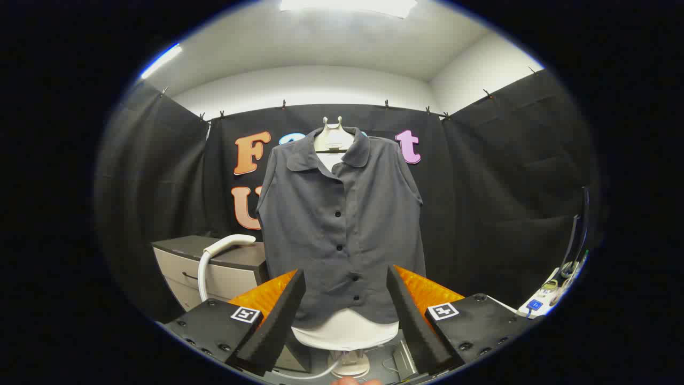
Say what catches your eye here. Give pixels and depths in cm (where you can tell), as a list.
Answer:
- dark grey sleeveless button-up shirt (342,224): 44.2 cm
- grey cabinet (214,267): 38.0 cm
- white torso form (346,331)
- white power strip (545,296)

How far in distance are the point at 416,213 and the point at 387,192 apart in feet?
0.33

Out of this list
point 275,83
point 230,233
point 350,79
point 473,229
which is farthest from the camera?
point 350,79

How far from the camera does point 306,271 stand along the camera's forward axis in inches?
16.51

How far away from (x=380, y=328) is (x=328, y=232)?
0.37 metres

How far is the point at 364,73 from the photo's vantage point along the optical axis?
169.2 cm

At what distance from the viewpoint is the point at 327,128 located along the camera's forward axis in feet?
1.71

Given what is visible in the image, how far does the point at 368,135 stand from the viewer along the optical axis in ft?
3.74

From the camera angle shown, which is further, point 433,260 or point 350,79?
point 350,79

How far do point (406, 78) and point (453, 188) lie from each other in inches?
78.21

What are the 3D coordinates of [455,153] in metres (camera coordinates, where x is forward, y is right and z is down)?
(1.111, 0.835, -0.401)

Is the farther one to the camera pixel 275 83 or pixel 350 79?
pixel 350 79

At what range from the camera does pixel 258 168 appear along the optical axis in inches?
43.03

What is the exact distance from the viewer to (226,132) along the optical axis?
1101 millimetres

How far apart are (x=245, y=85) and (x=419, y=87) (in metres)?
2.29

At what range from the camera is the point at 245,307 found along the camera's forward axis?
0.07 m

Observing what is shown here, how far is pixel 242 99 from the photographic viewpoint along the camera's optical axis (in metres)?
1.40

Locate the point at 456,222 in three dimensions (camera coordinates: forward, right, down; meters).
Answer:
(1.068, 0.789, 0.190)
